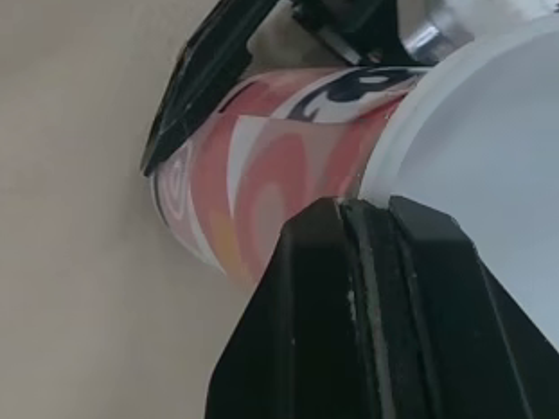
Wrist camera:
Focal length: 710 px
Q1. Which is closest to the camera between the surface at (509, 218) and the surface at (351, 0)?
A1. The surface at (509, 218).

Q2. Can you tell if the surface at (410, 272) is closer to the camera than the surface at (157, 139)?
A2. Yes.

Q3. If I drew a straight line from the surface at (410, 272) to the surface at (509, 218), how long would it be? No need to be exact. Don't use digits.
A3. Six centimetres.

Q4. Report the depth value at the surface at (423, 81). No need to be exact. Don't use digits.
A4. Ten centimetres.

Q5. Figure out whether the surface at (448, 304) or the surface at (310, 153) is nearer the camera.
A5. The surface at (448, 304).

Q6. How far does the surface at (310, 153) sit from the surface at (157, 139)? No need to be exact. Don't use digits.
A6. Ten centimetres.

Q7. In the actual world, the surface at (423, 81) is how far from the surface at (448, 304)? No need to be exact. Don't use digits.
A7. Four centimetres.

